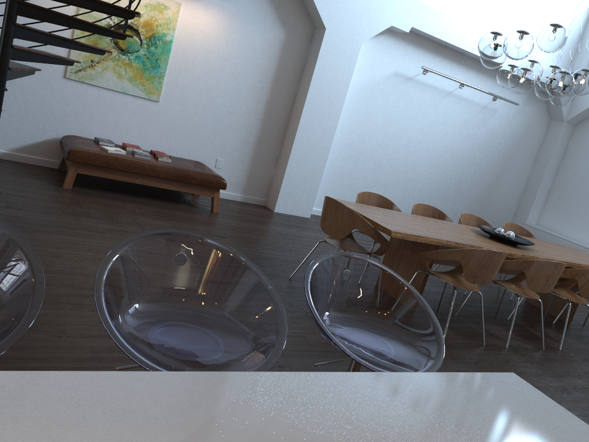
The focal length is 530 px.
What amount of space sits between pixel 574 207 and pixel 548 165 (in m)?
0.88

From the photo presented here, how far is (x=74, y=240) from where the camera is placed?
415 cm

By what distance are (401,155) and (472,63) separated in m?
1.89

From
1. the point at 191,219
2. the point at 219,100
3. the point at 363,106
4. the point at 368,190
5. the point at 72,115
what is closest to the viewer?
the point at 191,219

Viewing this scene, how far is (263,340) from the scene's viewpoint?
4.82 ft

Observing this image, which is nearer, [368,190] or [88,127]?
[88,127]

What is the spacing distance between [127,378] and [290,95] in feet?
21.7

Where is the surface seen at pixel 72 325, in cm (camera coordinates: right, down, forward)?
(-122, 57, 290)

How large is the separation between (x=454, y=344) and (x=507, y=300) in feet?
7.62

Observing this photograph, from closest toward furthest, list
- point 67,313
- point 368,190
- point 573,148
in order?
point 67,313 < point 368,190 < point 573,148

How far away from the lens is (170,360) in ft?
4.26

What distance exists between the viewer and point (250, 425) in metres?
1.02

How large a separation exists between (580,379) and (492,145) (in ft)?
18.8

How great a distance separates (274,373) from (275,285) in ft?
10.7

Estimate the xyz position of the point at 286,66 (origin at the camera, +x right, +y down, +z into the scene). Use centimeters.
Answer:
(-11, -210, 718)

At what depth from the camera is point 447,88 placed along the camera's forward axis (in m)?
8.51

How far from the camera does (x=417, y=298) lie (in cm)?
192

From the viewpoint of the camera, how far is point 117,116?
6411mm

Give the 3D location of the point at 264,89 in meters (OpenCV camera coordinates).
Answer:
(-0.40, -1.77, 7.14)

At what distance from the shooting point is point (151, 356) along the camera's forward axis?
4.20 feet

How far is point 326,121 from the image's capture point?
7.37 metres

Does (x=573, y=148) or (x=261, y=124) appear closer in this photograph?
(x=261, y=124)

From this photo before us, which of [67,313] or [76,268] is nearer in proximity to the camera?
[67,313]
